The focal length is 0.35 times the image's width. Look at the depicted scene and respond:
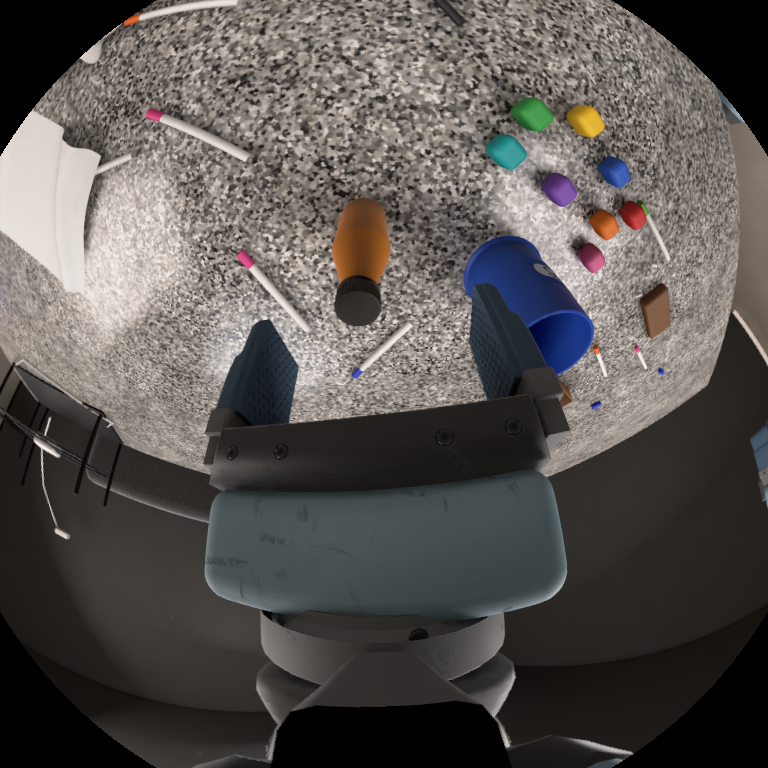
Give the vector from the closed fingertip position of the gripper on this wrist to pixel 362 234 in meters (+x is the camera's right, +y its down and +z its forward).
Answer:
(-0.010, -0.074, 0.034)

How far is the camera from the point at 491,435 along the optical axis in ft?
0.20

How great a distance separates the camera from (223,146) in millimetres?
145

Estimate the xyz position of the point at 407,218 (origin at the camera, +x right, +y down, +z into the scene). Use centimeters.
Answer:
(2.4, -16.9, 23.9)

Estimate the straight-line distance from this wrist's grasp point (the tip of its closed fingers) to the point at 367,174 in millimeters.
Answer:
184

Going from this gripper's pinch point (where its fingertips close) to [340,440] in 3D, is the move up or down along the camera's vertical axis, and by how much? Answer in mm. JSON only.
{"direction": "down", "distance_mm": 42}

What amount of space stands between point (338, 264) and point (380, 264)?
0.090 ft

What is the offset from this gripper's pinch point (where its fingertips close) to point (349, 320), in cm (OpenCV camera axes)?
(-1.5, -0.9, 1.9)

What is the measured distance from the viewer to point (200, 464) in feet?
2.80

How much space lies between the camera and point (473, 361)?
0.43m

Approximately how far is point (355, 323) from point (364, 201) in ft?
0.47

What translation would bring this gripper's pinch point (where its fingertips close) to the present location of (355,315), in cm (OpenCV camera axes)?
(-1.1, -1.1, 1.6)

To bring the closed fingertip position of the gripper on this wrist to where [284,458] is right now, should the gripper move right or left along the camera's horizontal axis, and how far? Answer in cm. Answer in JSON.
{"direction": "left", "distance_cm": 2.2}

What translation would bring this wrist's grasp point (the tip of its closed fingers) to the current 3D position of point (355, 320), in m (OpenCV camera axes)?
(-0.011, -0.009, 0.019)

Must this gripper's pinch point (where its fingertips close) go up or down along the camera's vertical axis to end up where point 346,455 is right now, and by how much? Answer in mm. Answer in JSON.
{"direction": "down", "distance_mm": 45}

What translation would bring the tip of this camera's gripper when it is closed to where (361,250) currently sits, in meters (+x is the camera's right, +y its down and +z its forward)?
(-0.009, -0.057, 0.027)

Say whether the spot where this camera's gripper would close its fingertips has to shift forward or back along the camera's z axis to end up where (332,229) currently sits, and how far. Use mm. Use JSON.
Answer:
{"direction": "forward", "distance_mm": 117}

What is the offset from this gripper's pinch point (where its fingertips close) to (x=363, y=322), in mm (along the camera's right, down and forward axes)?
(-7, -8, 21)

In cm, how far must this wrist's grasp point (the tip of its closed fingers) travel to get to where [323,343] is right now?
26.9
